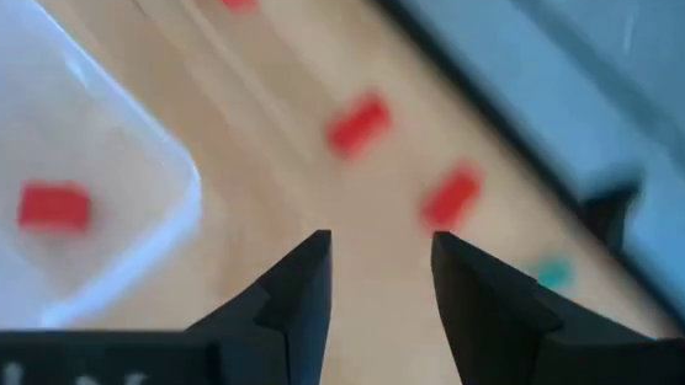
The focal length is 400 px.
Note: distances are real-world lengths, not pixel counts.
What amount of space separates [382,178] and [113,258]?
224 mm

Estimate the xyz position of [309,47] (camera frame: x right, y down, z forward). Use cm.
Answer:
(-3.1, -14.0, 37.8)

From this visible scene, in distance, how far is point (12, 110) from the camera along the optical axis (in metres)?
0.311

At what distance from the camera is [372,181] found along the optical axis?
35.3 centimetres

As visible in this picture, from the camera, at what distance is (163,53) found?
349 mm

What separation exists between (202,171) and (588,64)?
45.0 centimetres

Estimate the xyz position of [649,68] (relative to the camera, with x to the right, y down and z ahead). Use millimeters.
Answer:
(379, -154, 483)

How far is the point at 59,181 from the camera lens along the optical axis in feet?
0.998

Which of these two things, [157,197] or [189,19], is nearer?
[157,197]

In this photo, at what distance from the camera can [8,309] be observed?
10.79 inches

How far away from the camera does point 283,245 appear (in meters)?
0.324

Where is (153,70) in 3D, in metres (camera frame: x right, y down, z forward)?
(-0.165, -0.107, 0.343)

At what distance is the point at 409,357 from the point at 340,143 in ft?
0.607

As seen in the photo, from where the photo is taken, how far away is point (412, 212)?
1.156ft

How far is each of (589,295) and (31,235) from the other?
464 mm

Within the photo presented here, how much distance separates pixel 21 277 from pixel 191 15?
0.257 metres

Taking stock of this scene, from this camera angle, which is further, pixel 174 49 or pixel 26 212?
pixel 174 49

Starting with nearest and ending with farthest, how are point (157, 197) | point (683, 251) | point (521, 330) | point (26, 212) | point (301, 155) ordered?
point (521, 330) < point (26, 212) < point (157, 197) < point (301, 155) < point (683, 251)

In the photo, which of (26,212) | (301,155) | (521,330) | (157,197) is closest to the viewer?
(521,330)

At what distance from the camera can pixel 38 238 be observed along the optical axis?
0.291 m

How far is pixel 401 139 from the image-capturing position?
0.370 metres

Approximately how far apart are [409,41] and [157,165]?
26.7 cm

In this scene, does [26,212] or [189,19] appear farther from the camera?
[189,19]
